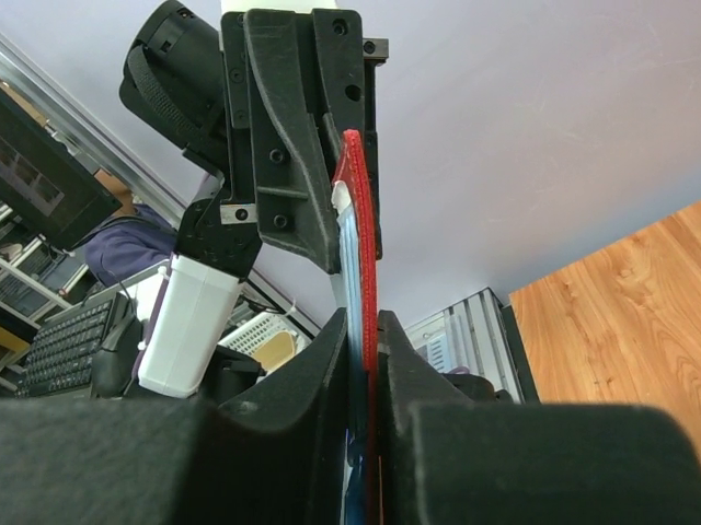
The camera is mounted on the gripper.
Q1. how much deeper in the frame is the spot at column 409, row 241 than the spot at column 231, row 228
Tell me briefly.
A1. The spot at column 409, row 241 sits 39.9cm further back.

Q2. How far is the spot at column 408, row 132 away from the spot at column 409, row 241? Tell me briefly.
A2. Somewhere around 17.7cm.

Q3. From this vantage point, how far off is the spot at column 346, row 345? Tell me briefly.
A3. The camera is 11.7cm from the spot at column 346, row 345.

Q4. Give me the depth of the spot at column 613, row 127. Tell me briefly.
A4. Roughly 60.6cm.

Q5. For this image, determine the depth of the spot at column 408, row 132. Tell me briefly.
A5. 63.3cm or so.

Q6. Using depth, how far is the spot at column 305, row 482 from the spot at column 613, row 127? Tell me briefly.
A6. About 68.5cm apart.

